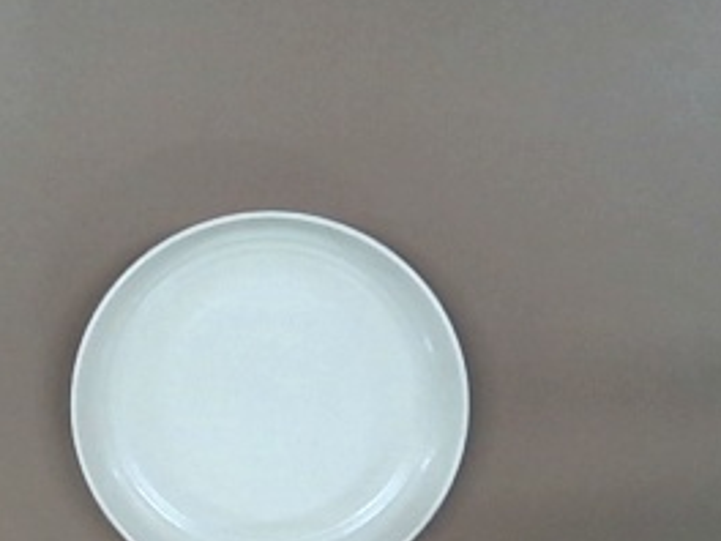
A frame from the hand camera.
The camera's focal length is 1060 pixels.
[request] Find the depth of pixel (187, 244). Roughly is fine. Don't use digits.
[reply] fifty-one centimetres
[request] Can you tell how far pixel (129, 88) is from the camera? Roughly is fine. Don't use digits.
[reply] fifty-two centimetres
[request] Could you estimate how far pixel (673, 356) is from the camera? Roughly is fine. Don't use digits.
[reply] fifty-six centimetres
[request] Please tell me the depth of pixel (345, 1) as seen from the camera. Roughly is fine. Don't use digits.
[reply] fifty-three centimetres
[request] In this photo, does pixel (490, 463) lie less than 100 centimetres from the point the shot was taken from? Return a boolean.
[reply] true
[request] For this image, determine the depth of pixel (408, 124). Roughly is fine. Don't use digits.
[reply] fifty-four centimetres
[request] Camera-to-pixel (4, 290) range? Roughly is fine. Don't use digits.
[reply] fifty-three centimetres
